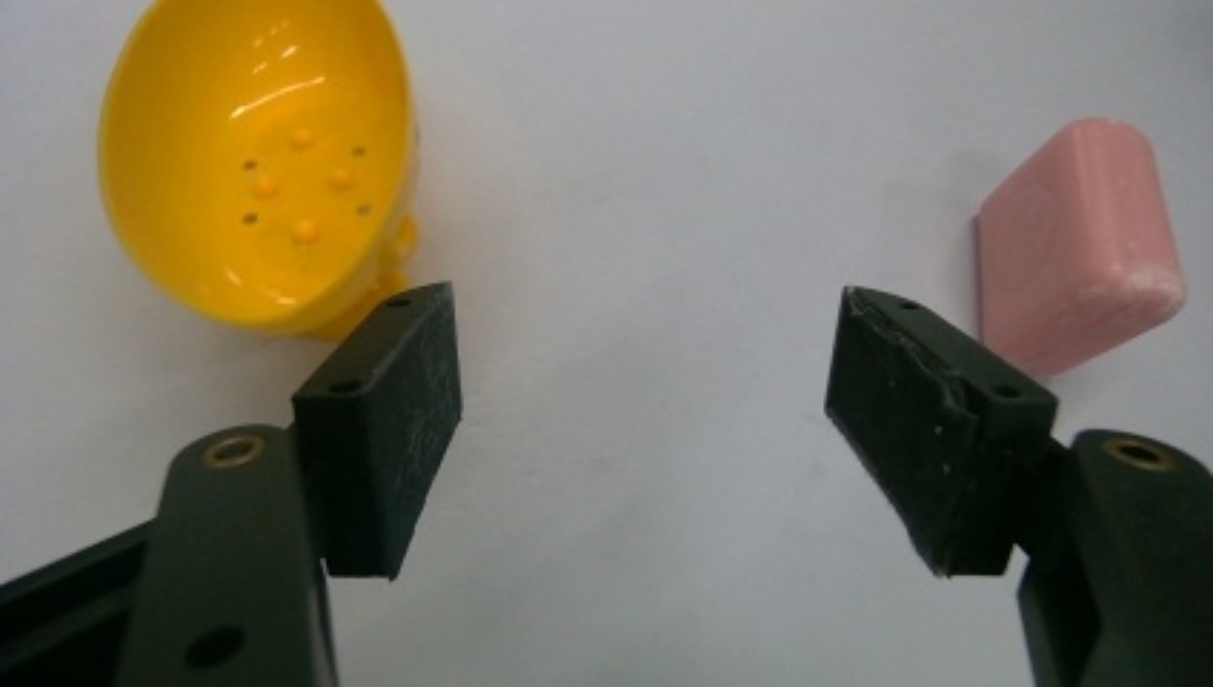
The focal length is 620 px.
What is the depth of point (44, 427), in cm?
17.1
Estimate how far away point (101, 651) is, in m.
0.06
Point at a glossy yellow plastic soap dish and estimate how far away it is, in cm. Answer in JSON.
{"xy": [258, 121], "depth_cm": 19.1}
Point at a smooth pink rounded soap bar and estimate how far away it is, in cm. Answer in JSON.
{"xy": [1077, 244], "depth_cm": 18.7}
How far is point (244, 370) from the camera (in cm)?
18.5
